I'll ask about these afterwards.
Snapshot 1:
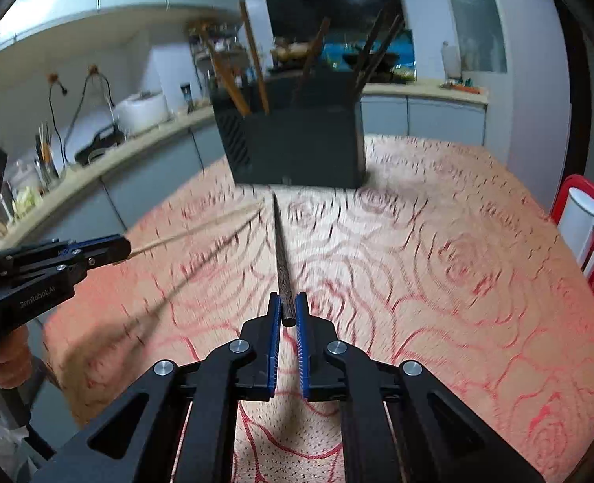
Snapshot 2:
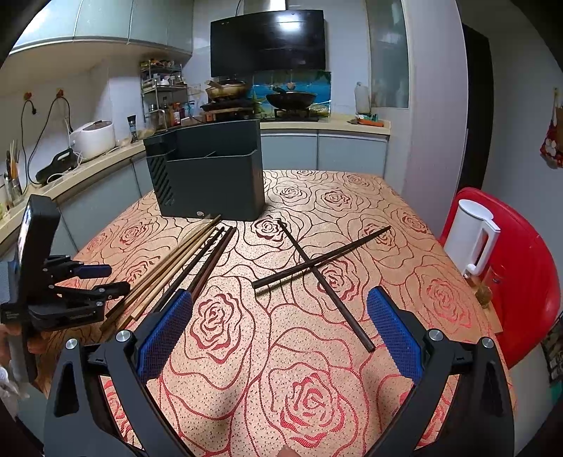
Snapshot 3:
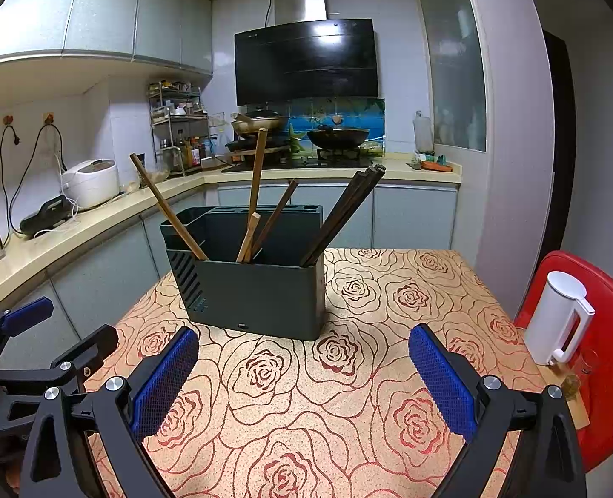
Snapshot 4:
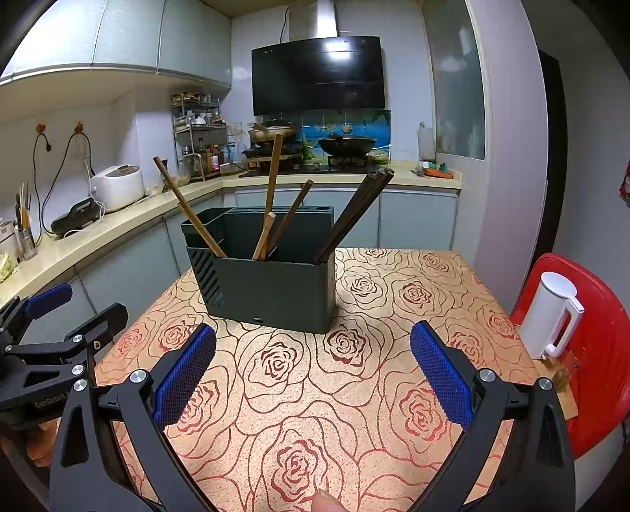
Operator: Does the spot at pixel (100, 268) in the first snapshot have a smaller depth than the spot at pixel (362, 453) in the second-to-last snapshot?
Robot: No
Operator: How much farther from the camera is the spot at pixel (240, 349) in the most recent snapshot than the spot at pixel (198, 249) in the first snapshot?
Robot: 4.5 cm
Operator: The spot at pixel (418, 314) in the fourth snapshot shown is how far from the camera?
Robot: Approximately 35.3 cm
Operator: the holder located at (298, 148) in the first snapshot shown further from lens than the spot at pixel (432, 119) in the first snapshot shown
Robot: No
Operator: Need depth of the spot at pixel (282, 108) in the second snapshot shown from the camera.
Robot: Approximately 119.6 cm
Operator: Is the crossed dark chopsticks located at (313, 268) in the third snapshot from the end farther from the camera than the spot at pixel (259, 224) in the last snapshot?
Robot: No
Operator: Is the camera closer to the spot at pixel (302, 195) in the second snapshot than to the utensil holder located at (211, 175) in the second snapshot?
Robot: No
